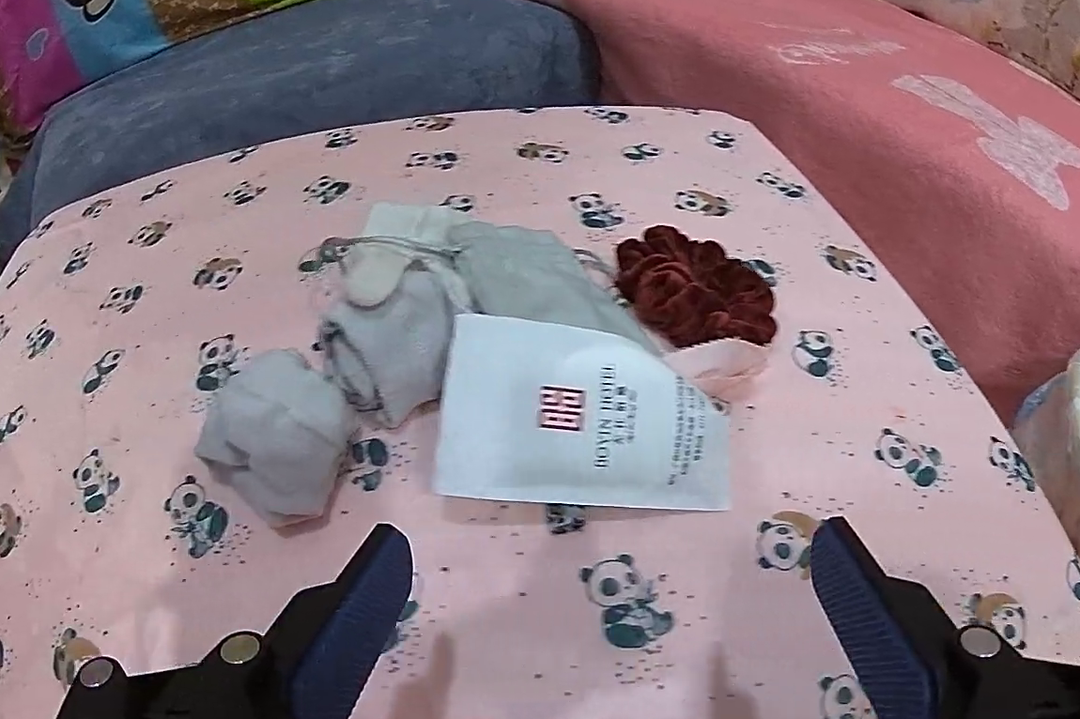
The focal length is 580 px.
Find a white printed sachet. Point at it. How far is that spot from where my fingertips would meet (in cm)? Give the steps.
Where the fingertips would meet: pixel (611, 521), depth ≈ 13.1 cm
White printed sachet: pixel (587, 426), depth ≈ 19.8 cm
Forward = object depth − fingertip depth = 19.8 − 13.1 = 6.7 cm
Right of the fingertips ≈ -0.8 cm
Down from the fingertips ≈ -1.6 cm
Straight-line distance = √(forward² + right² + down²) = √(6.7² + (-0.8)² + (-1.6)²) = 6.9 cm
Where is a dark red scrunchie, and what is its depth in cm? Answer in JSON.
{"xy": [693, 295], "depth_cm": 24.5}
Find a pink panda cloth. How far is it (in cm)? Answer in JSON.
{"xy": [505, 694], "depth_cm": 16.3}
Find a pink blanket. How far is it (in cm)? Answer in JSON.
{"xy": [976, 150], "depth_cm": 39.5}
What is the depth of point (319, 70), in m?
0.49
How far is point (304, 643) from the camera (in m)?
0.07
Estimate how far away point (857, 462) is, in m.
0.23
